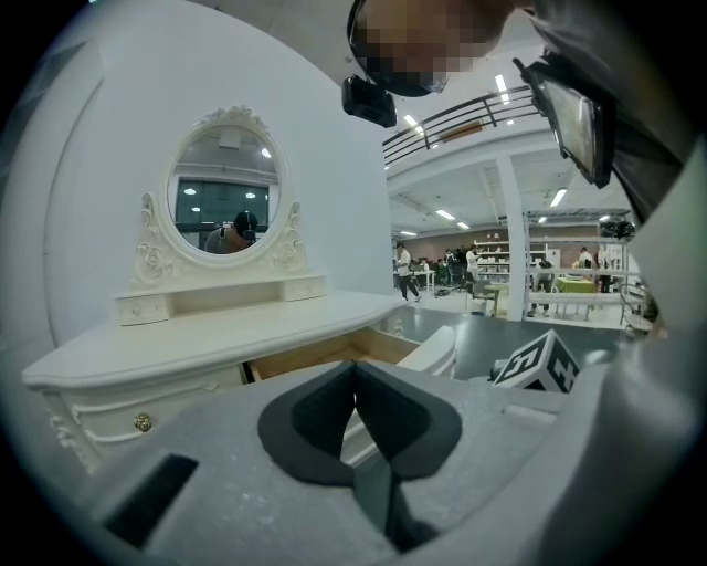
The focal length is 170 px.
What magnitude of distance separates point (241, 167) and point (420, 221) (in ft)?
18.291

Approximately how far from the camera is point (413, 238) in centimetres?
563.5

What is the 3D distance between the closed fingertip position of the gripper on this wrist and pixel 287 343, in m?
0.220

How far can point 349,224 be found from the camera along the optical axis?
91.6 cm

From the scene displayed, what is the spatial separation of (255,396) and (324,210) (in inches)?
33.33

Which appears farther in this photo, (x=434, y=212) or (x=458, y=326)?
(x=434, y=212)

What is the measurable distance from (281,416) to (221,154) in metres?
0.871

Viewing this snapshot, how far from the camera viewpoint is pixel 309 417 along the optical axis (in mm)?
64

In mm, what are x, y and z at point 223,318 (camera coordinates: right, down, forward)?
(-347, 101, 373)

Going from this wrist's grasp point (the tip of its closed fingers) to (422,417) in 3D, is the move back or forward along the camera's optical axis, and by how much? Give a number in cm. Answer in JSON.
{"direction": "back", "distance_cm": 5.6}

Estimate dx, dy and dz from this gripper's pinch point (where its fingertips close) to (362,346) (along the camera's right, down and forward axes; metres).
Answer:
(0.018, 0.143, 0.367)

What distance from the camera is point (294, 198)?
2.179 feet

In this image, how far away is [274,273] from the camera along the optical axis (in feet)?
2.074

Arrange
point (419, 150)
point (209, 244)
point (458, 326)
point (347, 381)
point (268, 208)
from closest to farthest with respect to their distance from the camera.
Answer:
point (347, 381), point (209, 244), point (268, 208), point (458, 326), point (419, 150)

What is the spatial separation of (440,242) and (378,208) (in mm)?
5637

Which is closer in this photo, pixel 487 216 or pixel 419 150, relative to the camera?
pixel 419 150

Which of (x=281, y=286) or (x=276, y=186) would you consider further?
(x=276, y=186)

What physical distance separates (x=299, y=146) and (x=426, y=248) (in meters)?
5.940

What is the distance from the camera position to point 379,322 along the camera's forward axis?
48.3 cm

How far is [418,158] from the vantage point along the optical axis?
2.735m

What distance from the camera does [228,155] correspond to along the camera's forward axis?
0.489 meters

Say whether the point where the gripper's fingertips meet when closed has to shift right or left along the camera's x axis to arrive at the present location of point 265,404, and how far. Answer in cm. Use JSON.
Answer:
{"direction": "left", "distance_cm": 4.6}

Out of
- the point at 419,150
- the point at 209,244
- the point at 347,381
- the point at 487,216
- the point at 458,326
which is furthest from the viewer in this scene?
the point at 487,216

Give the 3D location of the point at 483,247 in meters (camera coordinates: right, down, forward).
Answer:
(4.839, -1.272, 5.277)

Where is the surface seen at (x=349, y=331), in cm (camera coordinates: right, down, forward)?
(-1.0, 11.1, 36.1)

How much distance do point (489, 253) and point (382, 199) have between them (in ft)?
20.312

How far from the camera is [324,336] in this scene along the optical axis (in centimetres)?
32.3
